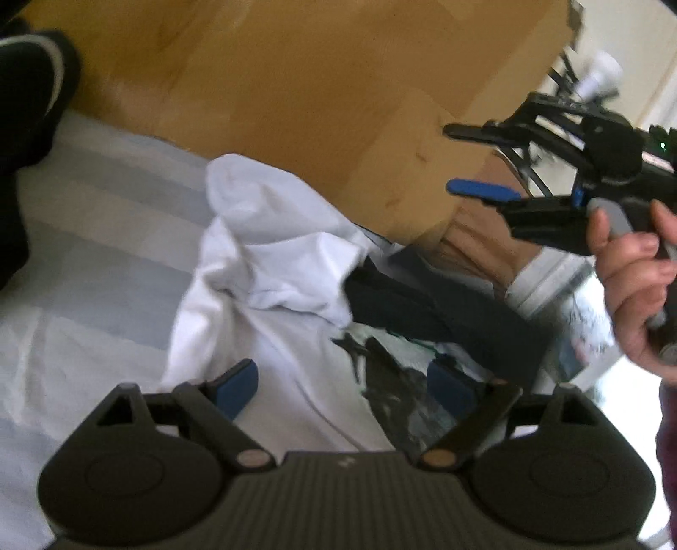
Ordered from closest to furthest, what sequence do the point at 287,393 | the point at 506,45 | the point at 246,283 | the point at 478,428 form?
1. the point at 478,428
2. the point at 287,393
3. the point at 246,283
4. the point at 506,45

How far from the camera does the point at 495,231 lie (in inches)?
21.76

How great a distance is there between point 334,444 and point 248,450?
104 mm

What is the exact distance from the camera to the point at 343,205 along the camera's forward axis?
430mm

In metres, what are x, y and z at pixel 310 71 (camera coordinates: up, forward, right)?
(0.250, 0.299, -0.048)

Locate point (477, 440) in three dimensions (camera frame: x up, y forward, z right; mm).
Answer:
(-36, 66, 30)

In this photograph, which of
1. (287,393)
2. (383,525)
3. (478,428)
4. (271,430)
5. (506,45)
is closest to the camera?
(383,525)

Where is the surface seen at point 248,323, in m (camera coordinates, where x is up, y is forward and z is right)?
(-0.019, 0.181, -0.061)

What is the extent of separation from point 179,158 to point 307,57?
0.18 metres

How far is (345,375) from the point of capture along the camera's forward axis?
19.9 cm

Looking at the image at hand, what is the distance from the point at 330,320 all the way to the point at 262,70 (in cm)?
28.5

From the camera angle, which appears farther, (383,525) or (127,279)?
(127,279)

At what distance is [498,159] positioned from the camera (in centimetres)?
45.2

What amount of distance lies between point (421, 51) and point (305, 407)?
1.328 feet

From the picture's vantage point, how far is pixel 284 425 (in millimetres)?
147

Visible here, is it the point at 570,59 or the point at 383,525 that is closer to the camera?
the point at 383,525

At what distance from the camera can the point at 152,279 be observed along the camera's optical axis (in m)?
0.16

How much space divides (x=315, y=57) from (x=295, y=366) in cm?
32.7

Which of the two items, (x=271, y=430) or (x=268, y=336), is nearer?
(x=271, y=430)

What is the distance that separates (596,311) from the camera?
0.56 m

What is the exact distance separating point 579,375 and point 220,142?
0.74 m

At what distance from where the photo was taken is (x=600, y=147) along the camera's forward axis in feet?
0.51

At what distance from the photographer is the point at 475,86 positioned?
14.04 inches
